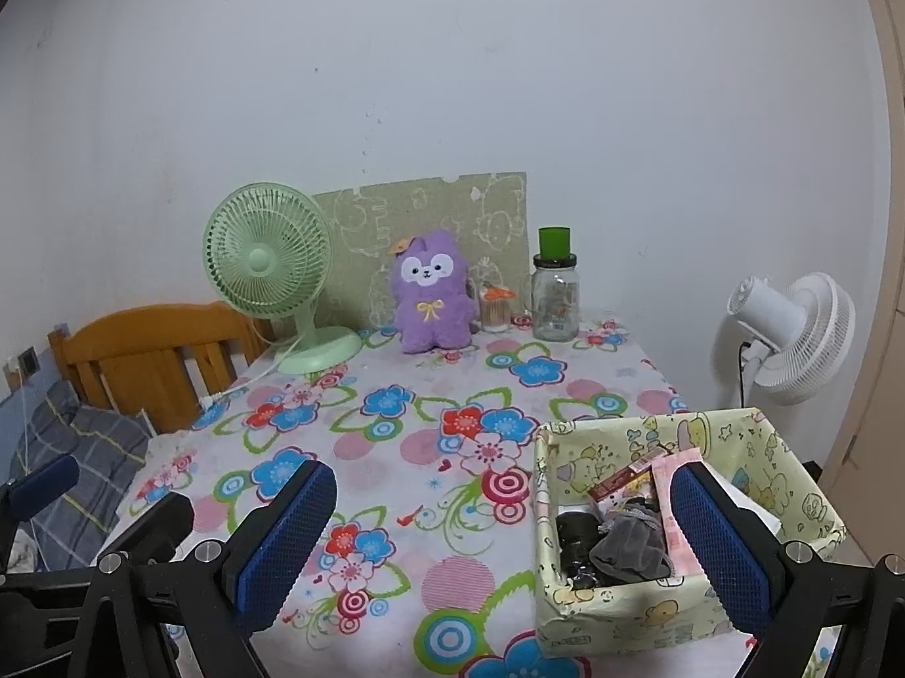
Asked to hand over the right-hand one of the two as seen in the picture, which would you give, the plush or the white fan at [802, 328]?
the white fan
Which piece, right or left, would the white fan at [802, 328] land in if the picture were sliced top to bottom at a point between the white fan at [802, 328] and the plush?
right
To centre the grey cloth at [631, 553] in view, should the wrist camera pan right or left?
right
To put the grey cloth at [631, 553] at the image centre by sliding the object itself, should it move right or left?
left
